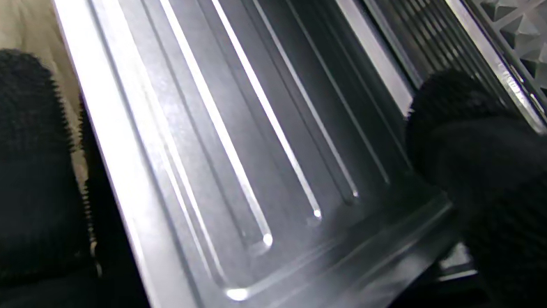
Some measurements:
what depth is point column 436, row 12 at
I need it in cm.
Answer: Somewhere near 24.4 cm.
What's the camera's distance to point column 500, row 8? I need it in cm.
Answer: The camera is 22.1 cm from point column 500, row 8.
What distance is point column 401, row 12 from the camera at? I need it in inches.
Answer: 10.2 in, roughly.
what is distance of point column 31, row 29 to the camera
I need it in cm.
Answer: Depth: 16.0 cm.
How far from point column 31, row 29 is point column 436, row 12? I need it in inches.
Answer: Just about 9.1 in.
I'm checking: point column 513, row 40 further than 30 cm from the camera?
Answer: no
